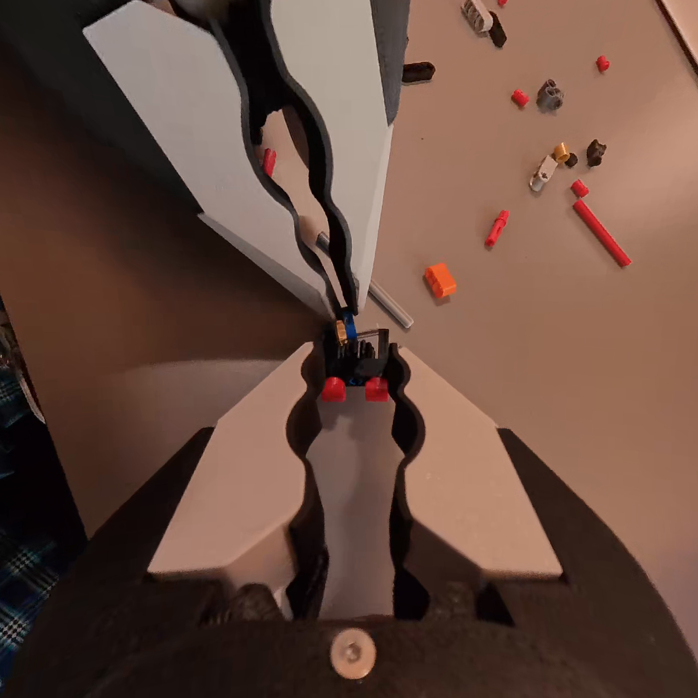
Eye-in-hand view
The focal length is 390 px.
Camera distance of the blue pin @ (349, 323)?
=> 15.2cm
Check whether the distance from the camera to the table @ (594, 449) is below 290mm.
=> Yes
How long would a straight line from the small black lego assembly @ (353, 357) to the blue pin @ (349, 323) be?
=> 1.5cm
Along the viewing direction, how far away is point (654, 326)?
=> 22.1cm
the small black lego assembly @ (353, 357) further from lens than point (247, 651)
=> Yes
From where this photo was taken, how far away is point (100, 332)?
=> 13.6cm
